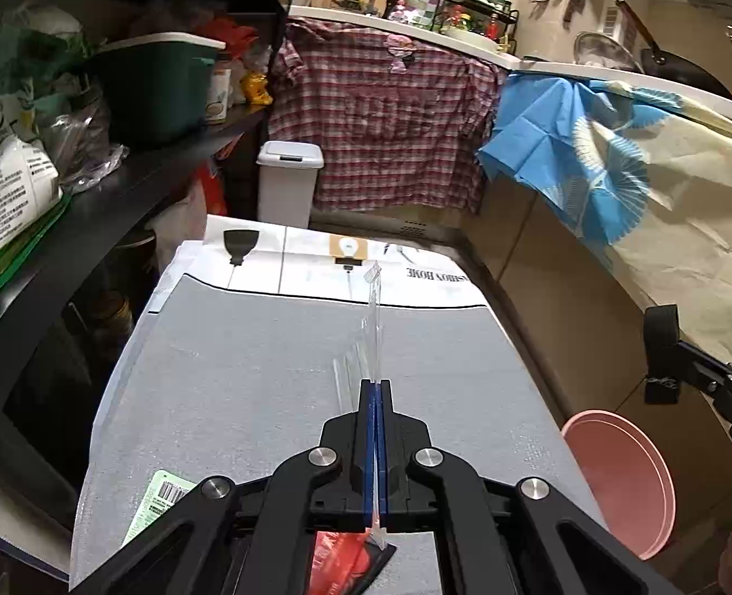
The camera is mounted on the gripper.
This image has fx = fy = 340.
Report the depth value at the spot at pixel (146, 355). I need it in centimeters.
~27.4 cm
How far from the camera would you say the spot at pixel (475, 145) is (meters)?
~1.090 m
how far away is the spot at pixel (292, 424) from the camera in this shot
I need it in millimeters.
~280 mm
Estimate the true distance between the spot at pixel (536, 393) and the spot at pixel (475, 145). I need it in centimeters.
~100.2 cm
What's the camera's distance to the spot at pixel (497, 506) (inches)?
~2.6 in
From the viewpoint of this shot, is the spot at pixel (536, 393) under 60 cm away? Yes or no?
Yes
